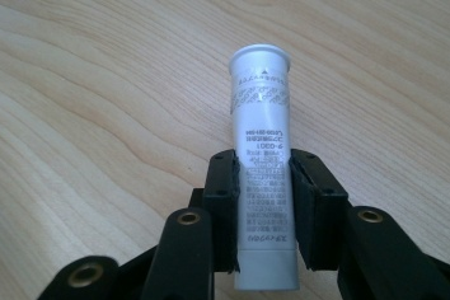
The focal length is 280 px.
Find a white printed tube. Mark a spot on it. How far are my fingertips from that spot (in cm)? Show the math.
Where the fingertips would meet: at (260, 168), depth ≈ 11.2 cm
White printed tube: at (259, 61), depth ≈ 8.8 cm
Ahead = object depth - fingertip depth = 8.8 - 11.2 = -2.4 cm
Right of the fingertips ≈ -0.2 cm
Down from the fingertips ≈ -3.5 cm
Straight-line distance = √(ahead² + right² + down²) = √((-2.4)² + (-0.2)² + (-3.5)²) = 4.2 cm
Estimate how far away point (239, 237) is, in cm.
7.5
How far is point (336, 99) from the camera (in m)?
0.15
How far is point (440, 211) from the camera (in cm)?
12.5
